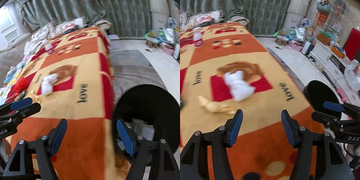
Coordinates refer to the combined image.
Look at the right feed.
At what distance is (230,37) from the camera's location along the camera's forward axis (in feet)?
1.27

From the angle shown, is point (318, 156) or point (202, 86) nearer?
point (318, 156)

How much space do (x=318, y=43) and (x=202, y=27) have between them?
1941 millimetres

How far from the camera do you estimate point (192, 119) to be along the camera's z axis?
0.405ft

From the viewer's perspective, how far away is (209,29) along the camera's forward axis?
0.47m

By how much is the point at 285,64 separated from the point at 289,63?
0.325 feet

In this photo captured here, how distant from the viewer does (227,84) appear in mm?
202

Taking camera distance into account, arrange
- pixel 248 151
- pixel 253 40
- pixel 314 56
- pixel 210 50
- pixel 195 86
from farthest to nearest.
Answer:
1. pixel 314 56
2. pixel 253 40
3. pixel 210 50
4. pixel 195 86
5. pixel 248 151

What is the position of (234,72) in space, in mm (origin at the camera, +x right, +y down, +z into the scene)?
(-103, -52, 233)

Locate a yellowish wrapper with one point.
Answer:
[213,106]

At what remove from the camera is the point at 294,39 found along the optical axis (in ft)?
5.62

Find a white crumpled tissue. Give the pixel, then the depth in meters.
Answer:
[238,87], 0.163 meters

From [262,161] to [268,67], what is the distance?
260mm

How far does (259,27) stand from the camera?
1724 mm

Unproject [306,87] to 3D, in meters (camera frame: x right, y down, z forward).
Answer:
(0.132, -0.011, 0.299)

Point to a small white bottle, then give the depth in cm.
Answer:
(197,38), 25.2 cm

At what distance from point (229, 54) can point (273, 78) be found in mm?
195

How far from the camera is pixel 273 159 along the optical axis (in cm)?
12.6

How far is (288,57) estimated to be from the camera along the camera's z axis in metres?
1.40

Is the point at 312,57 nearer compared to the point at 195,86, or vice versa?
the point at 195,86

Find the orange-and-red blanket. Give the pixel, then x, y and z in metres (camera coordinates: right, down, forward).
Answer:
[248, 54], at (-0.077, -0.133, 0.304)
